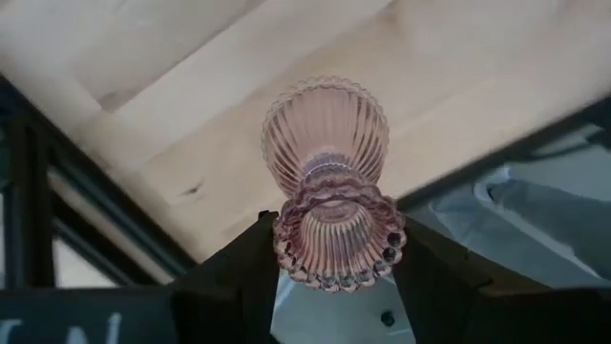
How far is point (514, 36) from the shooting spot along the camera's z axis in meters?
0.23

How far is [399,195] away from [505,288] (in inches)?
9.52

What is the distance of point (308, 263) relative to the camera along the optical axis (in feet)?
0.30

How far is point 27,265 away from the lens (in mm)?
190

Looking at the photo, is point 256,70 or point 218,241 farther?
point 218,241

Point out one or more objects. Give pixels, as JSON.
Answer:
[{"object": "pink ribbed glass holder", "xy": [330, 186]}]

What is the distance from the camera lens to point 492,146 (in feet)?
0.89

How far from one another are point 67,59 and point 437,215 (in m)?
0.35

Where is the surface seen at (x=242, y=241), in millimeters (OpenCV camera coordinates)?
(-17, 17, 81)

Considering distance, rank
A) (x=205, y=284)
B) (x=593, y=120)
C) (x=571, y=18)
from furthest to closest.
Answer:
(x=593, y=120) → (x=571, y=18) → (x=205, y=284)

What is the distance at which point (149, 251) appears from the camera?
0.31 meters

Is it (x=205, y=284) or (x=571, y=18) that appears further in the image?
(x=571, y=18)

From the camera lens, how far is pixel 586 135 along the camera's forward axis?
10.16 inches

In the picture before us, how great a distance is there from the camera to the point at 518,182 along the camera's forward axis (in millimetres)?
290

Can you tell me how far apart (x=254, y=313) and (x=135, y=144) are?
0.816ft

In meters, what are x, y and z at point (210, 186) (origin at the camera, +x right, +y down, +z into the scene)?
(-0.091, 0.011, 0.288)

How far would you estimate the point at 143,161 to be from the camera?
0.28 metres

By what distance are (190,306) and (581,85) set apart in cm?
32.5
